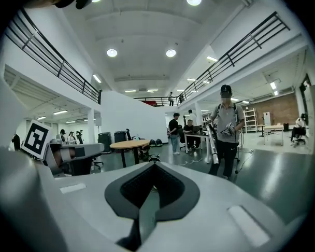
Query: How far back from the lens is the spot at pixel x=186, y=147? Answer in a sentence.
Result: The estimated depth of the spot at pixel x=186, y=147 from the camera is 2.60 m.
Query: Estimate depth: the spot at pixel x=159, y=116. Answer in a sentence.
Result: Looking through the camera, the spot at pixel x=159, y=116 is about 4.42 m away.
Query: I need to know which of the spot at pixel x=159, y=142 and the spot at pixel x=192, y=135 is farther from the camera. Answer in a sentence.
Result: Between the spot at pixel x=159, y=142 and the spot at pixel x=192, y=135, the greater distance from the camera belongs to the spot at pixel x=159, y=142.
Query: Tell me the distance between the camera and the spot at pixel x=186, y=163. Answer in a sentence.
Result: Measured from the camera, the spot at pixel x=186, y=163 is 1.83 m away.
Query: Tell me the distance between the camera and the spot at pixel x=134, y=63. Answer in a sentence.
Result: From the look of it, the spot at pixel x=134, y=63 is 4.25 m from the camera.
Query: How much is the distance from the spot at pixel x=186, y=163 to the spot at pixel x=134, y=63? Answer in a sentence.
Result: The segment joining the spot at pixel x=186, y=163 and the spot at pixel x=134, y=63 has a length of 6.07 m.
